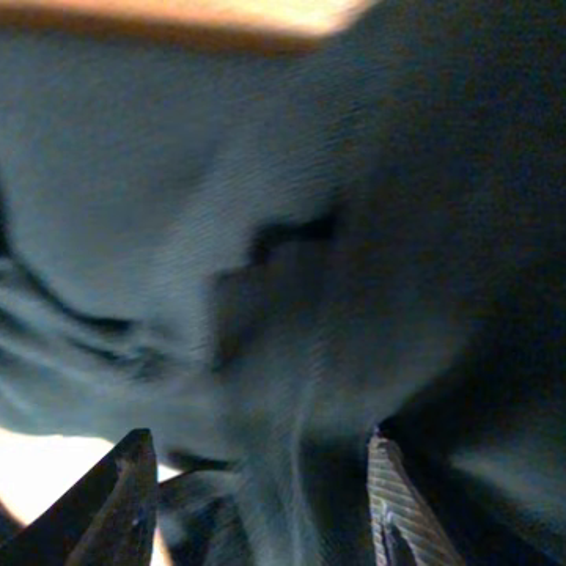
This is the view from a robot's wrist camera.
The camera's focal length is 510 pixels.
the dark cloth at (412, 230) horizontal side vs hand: Right.
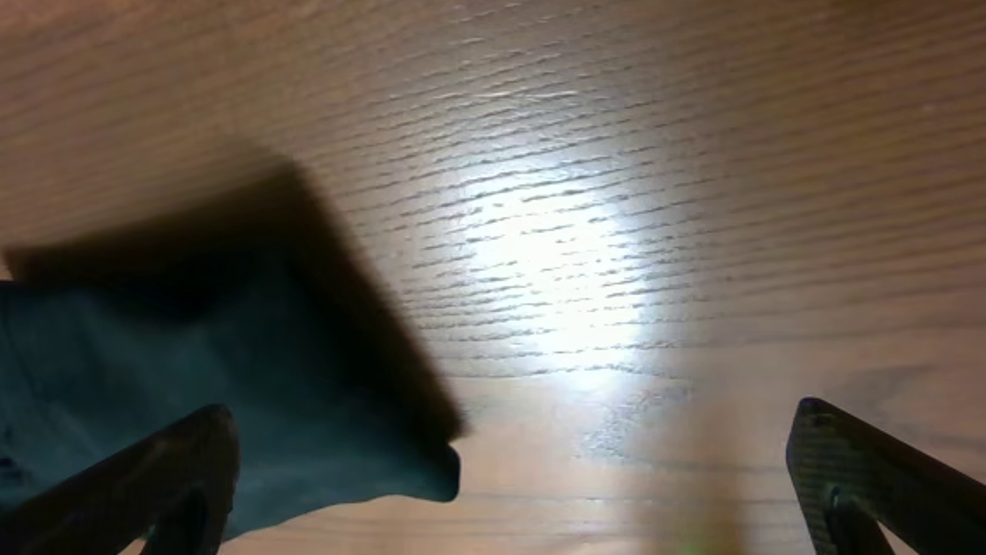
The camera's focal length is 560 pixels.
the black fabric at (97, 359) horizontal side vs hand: Left.
